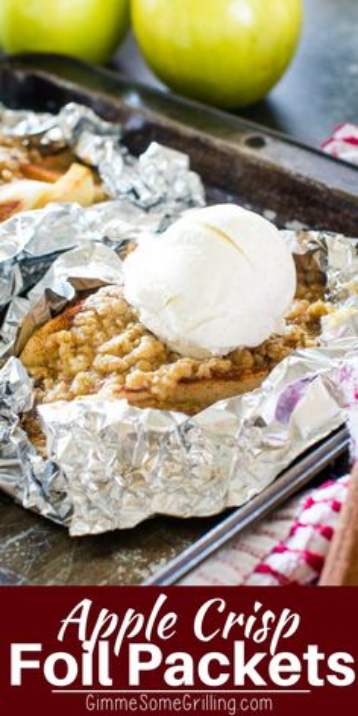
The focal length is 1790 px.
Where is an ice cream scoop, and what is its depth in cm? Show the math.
Pixel: (213, 281)
Edge pixels: (126, 298), (295, 267)
Apparent size = sqrt((295 - 126)^2 + (298 - 267)^2) = 172 px
True size ≈ 5.8 cm
Depth = focal length * true size / apparent size = 1790 * 5.8 / 172 = 60.4 cm
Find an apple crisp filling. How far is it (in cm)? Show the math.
Pixel: (146, 360)
Edge pixels: (25, 363), (319, 329)
Apparent size = sqrt((319 - 25)^2 + (363 - 329)^2) = 296 px
True size ≈ 10.1 cm
Depth = focal length * true size / apparent size = 1790 * 10.1 / 296 = 61.1 cm
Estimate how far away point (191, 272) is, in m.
0.600
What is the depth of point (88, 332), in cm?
62.1
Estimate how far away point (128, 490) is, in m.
0.577
